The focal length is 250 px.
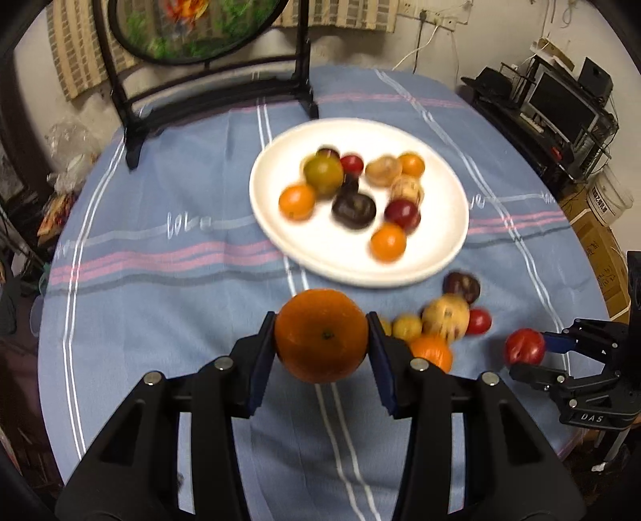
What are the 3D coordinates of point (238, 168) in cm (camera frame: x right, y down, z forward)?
(-11.0, -11.5, 30.4)

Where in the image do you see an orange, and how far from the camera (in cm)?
(322,334), 9.4 cm

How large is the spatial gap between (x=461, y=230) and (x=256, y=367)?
9.59 inches

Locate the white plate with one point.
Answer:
(452,244)

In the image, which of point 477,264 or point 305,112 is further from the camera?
point 305,112

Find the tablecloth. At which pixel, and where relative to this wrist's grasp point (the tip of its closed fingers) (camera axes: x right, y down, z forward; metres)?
[168,304], offset (-0.148, 0.015, 0.073)

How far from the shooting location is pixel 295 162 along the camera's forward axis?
11.65 inches

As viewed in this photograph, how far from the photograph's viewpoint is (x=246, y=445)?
0.149 m

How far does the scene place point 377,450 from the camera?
15.1 centimetres

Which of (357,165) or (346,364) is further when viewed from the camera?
(357,165)

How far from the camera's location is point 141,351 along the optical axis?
179 mm

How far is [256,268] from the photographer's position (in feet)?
0.767

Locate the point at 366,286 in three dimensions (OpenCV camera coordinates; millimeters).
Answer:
(44, 31, 232)

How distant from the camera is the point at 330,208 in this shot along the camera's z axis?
268mm

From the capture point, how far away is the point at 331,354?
0.094 m

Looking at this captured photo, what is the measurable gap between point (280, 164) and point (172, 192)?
0.493ft

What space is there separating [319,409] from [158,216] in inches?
11.04

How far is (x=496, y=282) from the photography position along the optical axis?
235mm

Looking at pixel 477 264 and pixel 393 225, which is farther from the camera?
pixel 477 264

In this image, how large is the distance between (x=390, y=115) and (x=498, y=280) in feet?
1.086
